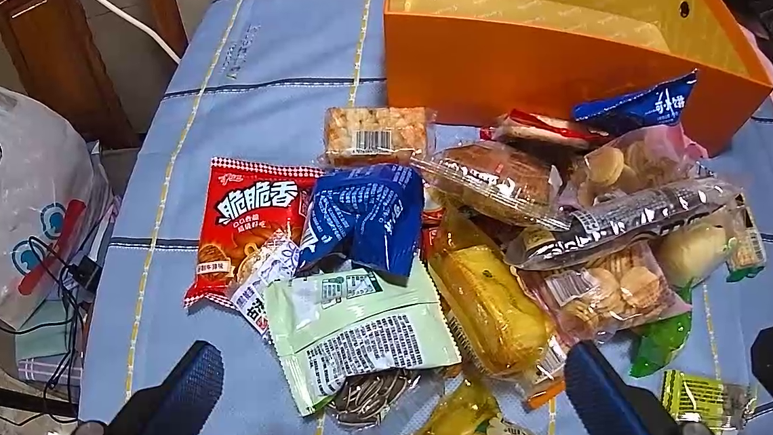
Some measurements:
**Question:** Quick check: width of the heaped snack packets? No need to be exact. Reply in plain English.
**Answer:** Close to 41 mm.

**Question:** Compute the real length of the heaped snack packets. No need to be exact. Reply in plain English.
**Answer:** Looks like 100 mm.

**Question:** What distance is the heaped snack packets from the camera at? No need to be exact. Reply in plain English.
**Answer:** About 240 mm from the camera.

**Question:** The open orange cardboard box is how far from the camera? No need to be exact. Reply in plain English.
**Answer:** The depth is 256 mm.

